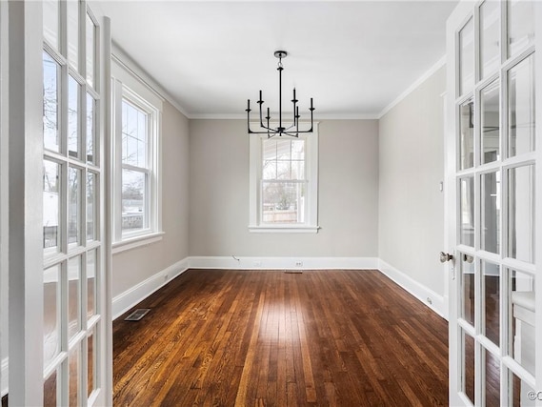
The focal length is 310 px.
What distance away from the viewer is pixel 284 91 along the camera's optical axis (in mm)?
4004

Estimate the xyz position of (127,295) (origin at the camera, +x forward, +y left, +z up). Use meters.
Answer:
(3.24, 1.49, -0.95)

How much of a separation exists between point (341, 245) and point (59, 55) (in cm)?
468

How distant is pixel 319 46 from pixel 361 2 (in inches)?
26.0

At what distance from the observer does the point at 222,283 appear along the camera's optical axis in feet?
14.1

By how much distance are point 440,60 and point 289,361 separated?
3.14 m

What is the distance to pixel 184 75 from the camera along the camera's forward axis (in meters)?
3.61

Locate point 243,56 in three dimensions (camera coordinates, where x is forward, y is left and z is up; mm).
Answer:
(3057, 272, 1460)

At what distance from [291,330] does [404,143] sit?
2.86 metres

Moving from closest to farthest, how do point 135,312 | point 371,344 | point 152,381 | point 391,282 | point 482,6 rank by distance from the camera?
point 482,6 → point 152,381 → point 371,344 → point 135,312 → point 391,282

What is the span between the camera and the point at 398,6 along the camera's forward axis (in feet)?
7.25

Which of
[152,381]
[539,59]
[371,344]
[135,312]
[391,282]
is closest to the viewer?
[539,59]

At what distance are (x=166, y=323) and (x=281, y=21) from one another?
9.26ft

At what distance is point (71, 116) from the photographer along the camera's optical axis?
1176 millimetres

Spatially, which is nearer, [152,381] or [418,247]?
[152,381]

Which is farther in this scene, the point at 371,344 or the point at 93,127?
the point at 371,344

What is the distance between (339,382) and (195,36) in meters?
2.91

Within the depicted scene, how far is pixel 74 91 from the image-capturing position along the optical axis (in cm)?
119

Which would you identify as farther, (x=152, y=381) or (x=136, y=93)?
(x=136, y=93)

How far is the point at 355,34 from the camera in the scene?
261 cm

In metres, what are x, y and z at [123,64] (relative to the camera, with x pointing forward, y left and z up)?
(3.08, 1.46, 1.38)

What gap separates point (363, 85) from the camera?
3796 mm

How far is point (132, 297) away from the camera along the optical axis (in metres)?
3.36
